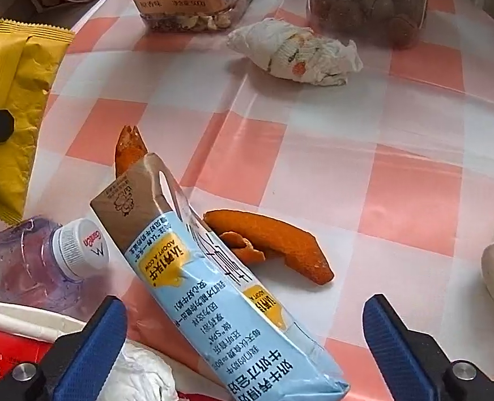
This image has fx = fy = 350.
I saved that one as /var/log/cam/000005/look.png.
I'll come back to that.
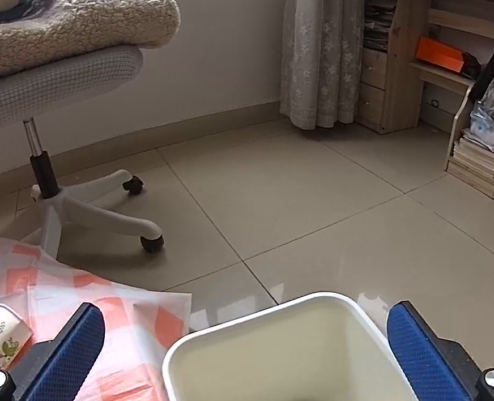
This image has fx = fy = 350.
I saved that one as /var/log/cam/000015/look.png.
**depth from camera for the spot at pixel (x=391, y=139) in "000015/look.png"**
around 141.4 centimeters

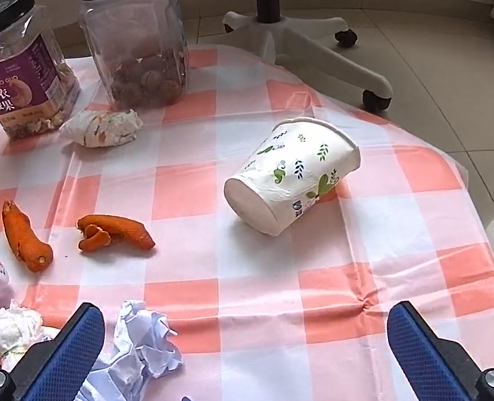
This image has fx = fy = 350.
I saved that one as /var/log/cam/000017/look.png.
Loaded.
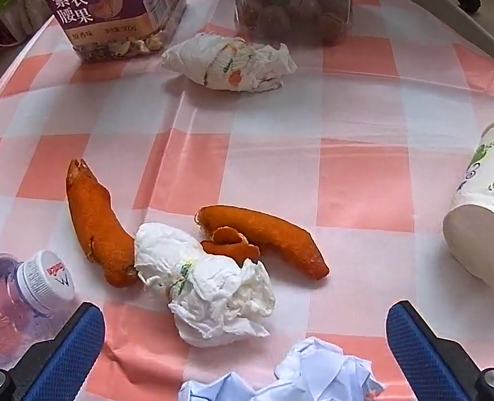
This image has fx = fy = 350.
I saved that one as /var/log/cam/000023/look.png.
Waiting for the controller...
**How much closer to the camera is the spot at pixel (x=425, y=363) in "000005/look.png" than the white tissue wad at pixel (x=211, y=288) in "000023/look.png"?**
7.3 centimeters

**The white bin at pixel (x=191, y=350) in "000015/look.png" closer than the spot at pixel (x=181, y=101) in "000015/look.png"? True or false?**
true

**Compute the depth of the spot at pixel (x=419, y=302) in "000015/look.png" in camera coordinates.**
around 68.8 centimeters

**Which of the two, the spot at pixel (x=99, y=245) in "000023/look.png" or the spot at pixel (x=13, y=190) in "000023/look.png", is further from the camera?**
the spot at pixel (x=13, y=190) in "000023/look.png"

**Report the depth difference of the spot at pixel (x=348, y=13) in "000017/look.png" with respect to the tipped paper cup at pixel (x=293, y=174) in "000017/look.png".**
around 85.8 centimeters

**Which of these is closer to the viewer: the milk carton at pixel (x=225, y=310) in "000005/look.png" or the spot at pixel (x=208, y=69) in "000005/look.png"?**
the milk carton at pixel (x=225, y=310) in "000005/look.png"

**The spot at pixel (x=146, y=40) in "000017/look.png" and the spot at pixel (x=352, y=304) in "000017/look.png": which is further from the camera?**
the spot at pixel (x=146, y=40) in "000017/look.png"

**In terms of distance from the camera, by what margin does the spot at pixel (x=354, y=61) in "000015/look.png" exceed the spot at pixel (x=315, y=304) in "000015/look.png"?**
around 92.0 centimeters

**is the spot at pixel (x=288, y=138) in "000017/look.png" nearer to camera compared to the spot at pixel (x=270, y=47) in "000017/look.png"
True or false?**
true

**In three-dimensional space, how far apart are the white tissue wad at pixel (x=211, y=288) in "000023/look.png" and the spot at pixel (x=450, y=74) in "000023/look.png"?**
around 22.6 centimeters

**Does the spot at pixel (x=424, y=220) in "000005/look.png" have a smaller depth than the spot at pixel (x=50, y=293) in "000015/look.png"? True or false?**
true

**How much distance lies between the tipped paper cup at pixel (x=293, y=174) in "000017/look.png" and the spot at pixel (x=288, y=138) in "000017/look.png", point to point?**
around 3.6 centimeters

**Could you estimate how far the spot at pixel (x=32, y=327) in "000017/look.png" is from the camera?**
around 17.0 centimeters

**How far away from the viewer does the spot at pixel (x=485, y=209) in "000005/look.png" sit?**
around 16.5 centimeters

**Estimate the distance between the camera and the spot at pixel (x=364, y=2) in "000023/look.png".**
around 27.9 centimeters

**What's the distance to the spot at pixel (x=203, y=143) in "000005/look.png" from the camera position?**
around 22.0 centimeters

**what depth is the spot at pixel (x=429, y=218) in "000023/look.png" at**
around 17.6 centimeters

